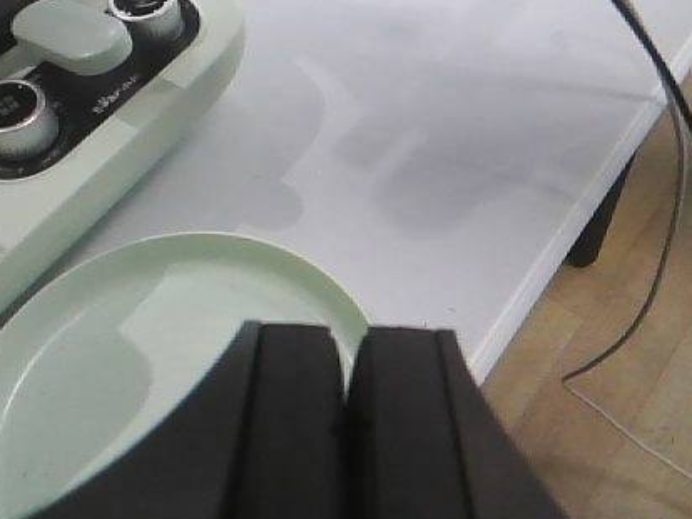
1. Okay, the point at (42, 216) versus the point at (684, 444): which one's closer to the camera? Tell me briefly.
The point at (42, 216).
2. Okay, the point at (659, 157) versus the point at (671, 394): which one's closer to the camera? Tell me briefly.
The point at (671, 394).
3. Okay, the point at (383, 291) versus the point at (204, 409): which one's closer to the camera? Tell me briefly.
The point at (204, 409).
4. Camera distance of the point at (589, 486) in inches? Tell me briefly.
About 45.0 inches from the camera.
5. How far apart, point to point, are the point at (42, 216) and the point at (383, 291) in inches? Answer in a sentence.
I'd say 6.3 inches.
